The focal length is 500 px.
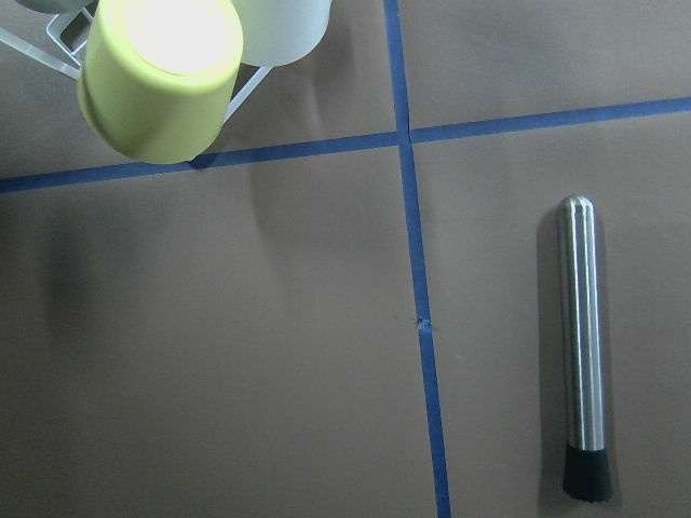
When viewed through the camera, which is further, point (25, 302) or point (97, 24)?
point (25, 302)

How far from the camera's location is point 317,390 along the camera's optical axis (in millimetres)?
366

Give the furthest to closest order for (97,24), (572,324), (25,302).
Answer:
(25,302) > (572,324) > (97,24)

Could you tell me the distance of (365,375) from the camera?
36.4 centimetres

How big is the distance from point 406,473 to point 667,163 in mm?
288

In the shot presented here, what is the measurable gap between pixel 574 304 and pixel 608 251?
48 millimetres

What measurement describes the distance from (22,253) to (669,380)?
0.48 m

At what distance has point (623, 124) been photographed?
34.7cm

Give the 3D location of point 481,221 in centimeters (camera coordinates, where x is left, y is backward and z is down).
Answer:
(-9.5, -35.4, -2.8)

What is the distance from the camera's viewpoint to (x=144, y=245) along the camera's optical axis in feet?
1.19

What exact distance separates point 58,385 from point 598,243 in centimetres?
40.4

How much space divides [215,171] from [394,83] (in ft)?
0.46

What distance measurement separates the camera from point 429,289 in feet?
1.18

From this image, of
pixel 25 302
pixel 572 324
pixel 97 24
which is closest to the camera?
pixel 97 24

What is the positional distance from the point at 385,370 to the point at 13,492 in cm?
29.6

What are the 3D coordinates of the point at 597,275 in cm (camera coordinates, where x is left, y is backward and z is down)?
(-17.1, -34.2, 0.9)

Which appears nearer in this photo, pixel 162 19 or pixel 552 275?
pixel 162 19

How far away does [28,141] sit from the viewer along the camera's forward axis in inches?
14.08

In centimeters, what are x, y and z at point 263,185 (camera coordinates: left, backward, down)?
(5.8, -35.6, -5.5)

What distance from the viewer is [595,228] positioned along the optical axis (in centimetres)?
33.9

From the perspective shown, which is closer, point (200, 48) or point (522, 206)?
point (200, 48)

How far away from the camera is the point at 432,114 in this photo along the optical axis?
35.0cm

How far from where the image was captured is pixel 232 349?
365mm
